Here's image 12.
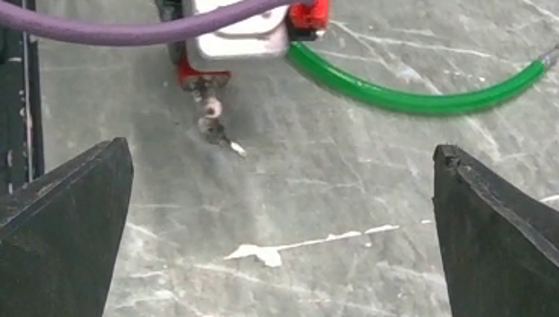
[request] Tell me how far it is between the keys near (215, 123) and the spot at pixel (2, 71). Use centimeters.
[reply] Approx. 14.3 centimeters
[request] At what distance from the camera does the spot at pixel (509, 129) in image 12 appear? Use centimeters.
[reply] Approx. 49.4 centimeters
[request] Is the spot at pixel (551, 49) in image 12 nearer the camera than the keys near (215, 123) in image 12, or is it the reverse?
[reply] The keys near (215, 123) in image 12
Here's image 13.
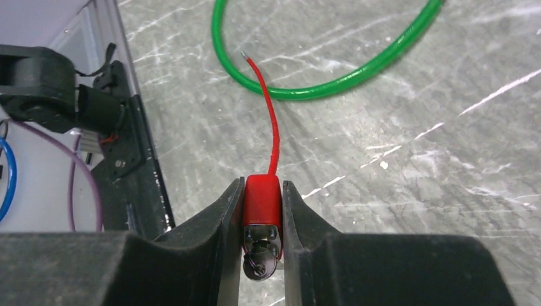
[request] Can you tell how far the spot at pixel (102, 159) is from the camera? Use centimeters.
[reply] Approx. 43.5 centimeters
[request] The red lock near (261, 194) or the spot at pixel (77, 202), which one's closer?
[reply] The red lock near (261, 194)
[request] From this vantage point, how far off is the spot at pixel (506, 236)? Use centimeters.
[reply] Approx. 20.9 centimeters
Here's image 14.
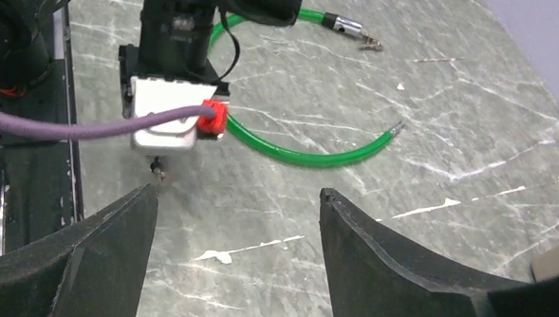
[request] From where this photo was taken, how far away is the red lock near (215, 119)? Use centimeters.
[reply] Approx. 26.7 centimeters
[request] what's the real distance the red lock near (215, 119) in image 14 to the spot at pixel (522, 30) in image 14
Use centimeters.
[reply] Approx. 66.3 centimeters
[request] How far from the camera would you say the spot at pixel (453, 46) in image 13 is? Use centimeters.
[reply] Approx. 25.0 centimeters
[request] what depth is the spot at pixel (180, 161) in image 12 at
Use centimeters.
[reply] Approx. 43.5 centimeters
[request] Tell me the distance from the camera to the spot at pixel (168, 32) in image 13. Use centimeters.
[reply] Approx. 43.0 centimeters
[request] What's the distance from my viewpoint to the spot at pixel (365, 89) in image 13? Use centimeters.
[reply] Approx. 27.8 centimeters
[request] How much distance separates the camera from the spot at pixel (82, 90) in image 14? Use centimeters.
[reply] Approx. 46.1 centimeters
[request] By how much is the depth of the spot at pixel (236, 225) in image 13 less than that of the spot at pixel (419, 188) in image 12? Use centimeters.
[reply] 34.8 centimeters
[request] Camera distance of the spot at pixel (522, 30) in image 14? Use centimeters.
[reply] Approx. 71.4 centimeters
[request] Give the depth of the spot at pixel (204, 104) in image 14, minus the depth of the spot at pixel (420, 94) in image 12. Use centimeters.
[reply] -22.9 centimeters
